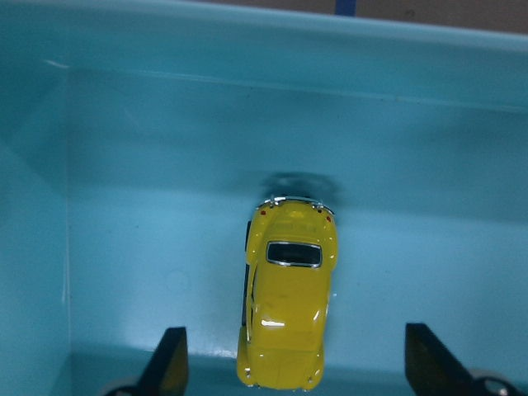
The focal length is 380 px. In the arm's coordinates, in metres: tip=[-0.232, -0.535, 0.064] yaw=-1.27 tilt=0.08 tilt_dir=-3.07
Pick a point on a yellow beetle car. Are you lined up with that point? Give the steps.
Yellow beetle car: at (288, 301)
Where the gripper would land: (292, 313)
Gap right in the picture ≈ -0.001 m
Gap up in the picture ≈ 0.006 m
Picture right, in the arm's axes = (cos(yaw), sin(yaw)) = (cos(-1.27), sin(-1.27)) = (0.296, -0.955)
Picture up, in the arm's axes = (-sin(yaw), cos(yaw)) = (0.955, 0.296)
Move = gap right × picture right + gap up × picture up = -0.001 × (0.296, -0.955) + 0.006 × (0.955, 0.296) = (0.005, 0.003) m
Goal = tip + move = (-0.232, -0.535) + (0.005, 0.003) = (-0.227, -0.532) m
Length of the move = √(0.005² + 0.003²) = 0.006 m
Lined up (within 0.02 m)? 0.006 < 0.02, so yes
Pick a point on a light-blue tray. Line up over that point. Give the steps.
Light-blue tray: at (149, 247)
Where the gripper would land: (292, 313)
Gap right in the picture ≈ -0.078 m
Gap up in the picture ≈ 0.022 m
Picture right, in the arm's axes = (cos(yaw), sin(yaw)) = (cos(-1.27), sin(-1.27)) = (0.296, -0.955)
Picture up, in the arm's axes = (-sin(yaw), cos(yaw)) = (0.955, 0.296)
Move = gap right × picture right + gap up × picture up = -0.078 × (0.296, -0.955) + 0.022 × (0.955, 0.296) = (-0.002, 0.081) m
Goal = tip + move = (-0.232, -0.535) + (-0.002, 0.081) = (-0.234, -0.454) m
Length of the move = √((-0.002)² + 0.081²) = 0.081 m
Lined up before the move (within 0.02 m)? 0.081 ≥ 0.02, so no
